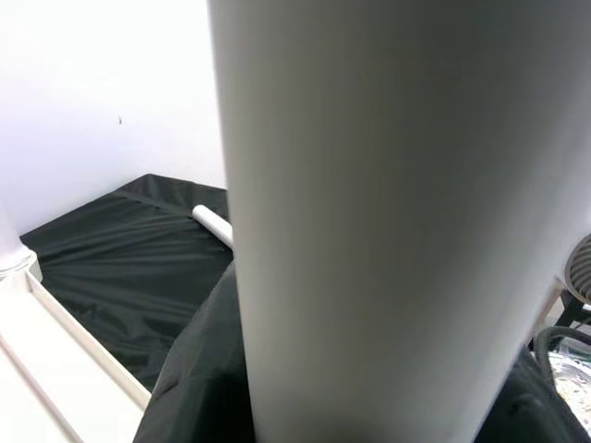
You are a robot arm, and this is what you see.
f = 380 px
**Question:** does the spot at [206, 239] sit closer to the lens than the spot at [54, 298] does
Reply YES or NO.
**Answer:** NO

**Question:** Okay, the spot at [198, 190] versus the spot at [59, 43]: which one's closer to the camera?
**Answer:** the spot at [59, 43]

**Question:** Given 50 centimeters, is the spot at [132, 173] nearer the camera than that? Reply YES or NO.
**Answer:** NO

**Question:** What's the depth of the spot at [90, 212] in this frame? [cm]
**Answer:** 64.3 centimeters

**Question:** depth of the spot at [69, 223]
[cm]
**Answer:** 60.9 centimeters

